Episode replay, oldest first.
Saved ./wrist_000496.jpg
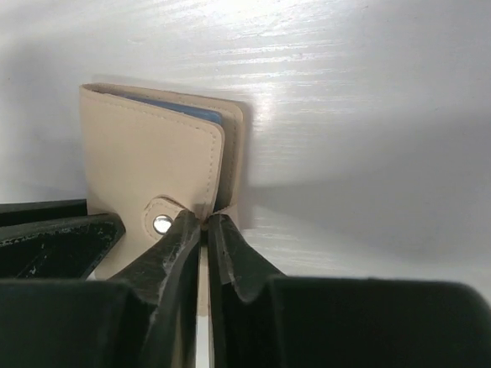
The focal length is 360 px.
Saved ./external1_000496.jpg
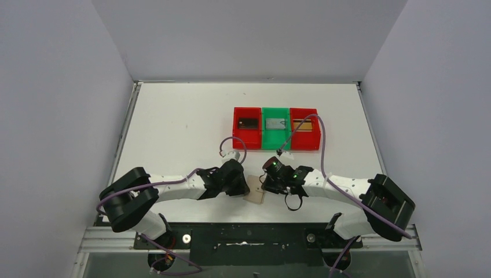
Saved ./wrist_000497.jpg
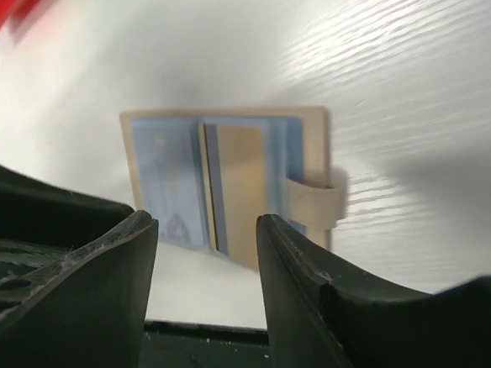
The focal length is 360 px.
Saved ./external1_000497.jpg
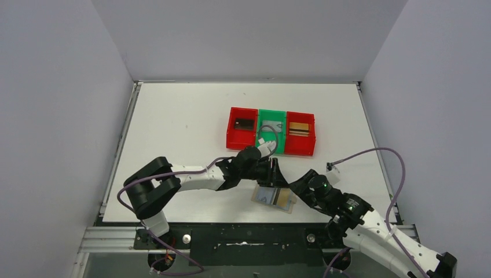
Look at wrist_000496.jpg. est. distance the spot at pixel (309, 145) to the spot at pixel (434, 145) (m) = 0.043
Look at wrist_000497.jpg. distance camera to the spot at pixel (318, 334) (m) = 0.074
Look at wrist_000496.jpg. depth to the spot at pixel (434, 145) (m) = 0.133
